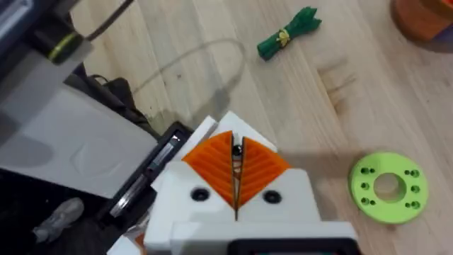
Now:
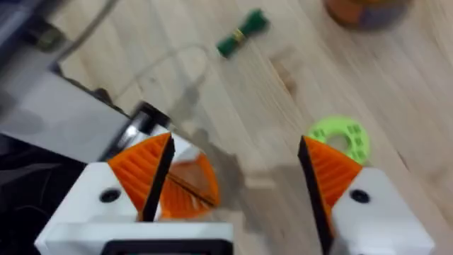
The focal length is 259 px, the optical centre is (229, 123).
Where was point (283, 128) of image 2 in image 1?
[323, 152]
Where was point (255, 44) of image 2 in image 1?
[301, 48]
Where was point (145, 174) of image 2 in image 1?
on the gripper
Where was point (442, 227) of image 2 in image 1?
out of view
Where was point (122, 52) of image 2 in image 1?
[147, 38]
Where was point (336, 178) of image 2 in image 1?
on the gripper
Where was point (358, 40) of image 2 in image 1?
[427, 59]
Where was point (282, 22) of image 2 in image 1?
[337, 26]
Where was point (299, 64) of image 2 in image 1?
[352, 79]
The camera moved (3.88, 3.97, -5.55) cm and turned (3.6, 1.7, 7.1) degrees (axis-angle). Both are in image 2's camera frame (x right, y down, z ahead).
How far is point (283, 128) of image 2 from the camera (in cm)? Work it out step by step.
Same point in image 1: (323, 152)
Lens distortion: small
Without the rotation = (323, 152) rotated by (-3.6, -1.7, -7.1) degrees = (319, 157)
Parallax in x = 319 − 283 = 36 px
Pixels from centre = 319 − 229 = 90 px
Depth = (focal length × move right − pixels from centre × move ahead) / parallax = (259 × 3.88 − 90 × (-5.55)) / 36 = (1004.92 − (-499.5)) / 36 = 1504.42 / 36 = 41.8 cm
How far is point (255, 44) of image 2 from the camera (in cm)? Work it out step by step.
Same point in image 1: (301, 48)
Lens distortion: small
Without the rotation = (301, 48) rotated by (-3.6, -1.7, -7.1) degrees = (283, 58)
Parallax in x = 283 − 255 = 28 px
Pixels from centre = 283 − 229 = 54 px
Depth = (focal length × move right − pixels from centre × move ahead) / parallax = (259 × 3.88 − 54 × (-5.55)) / 28 = (1004.92 − (-299.7)) / 28 = 1304.62 / 28 = 46.6 cm
